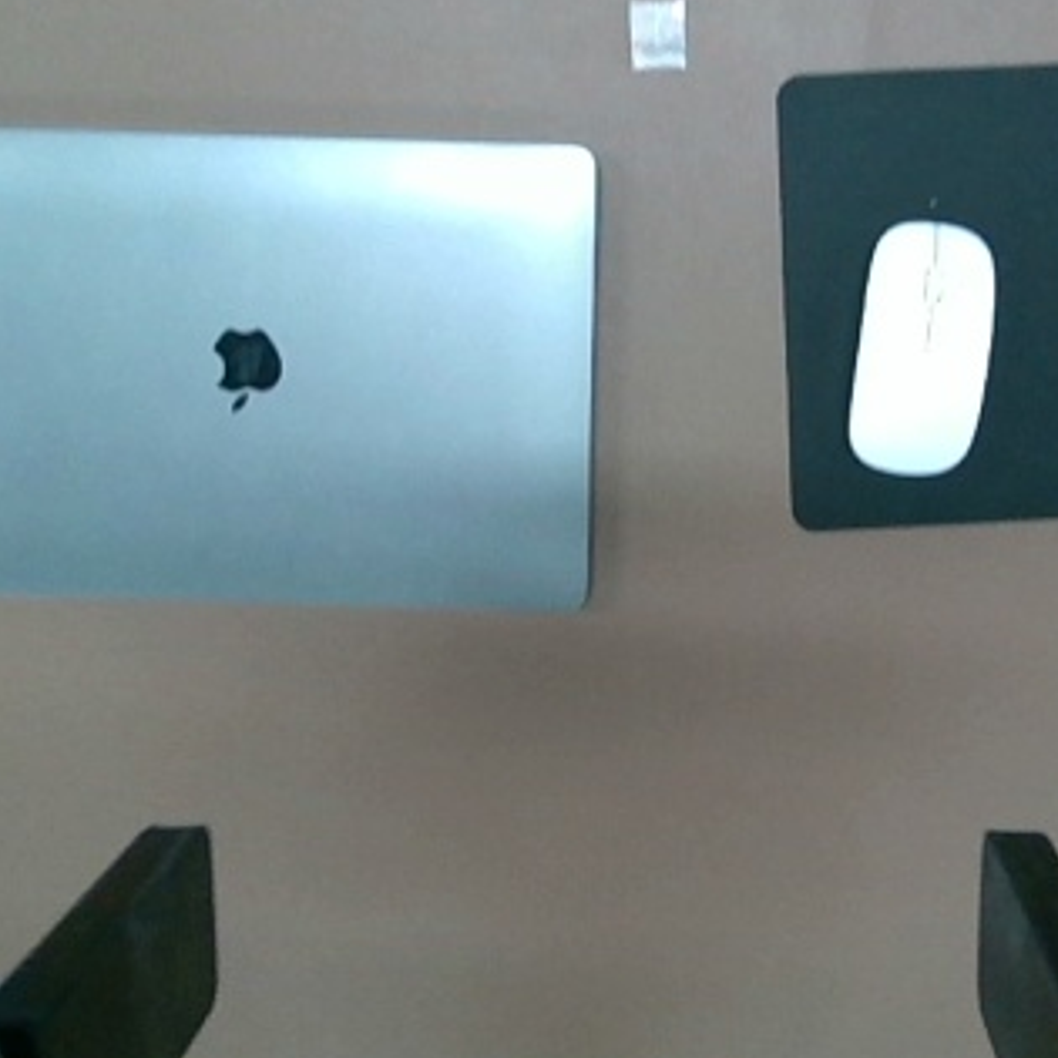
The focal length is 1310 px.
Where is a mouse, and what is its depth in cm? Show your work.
Position in the image: (928, 273)
Endpoints: (907, 473), (940, 224)
Size in the image = sqrt((940 - 907)^2 + (473 - 224)^2) = 251 px
Actual size ≈ 11.5 cm
Distance from the camera = focal length * actual size / size in the image = 1310 * 11.5 / 251 = 60.0 cm
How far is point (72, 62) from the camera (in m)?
0.576
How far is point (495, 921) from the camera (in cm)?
62.9
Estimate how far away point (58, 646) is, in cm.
60.9
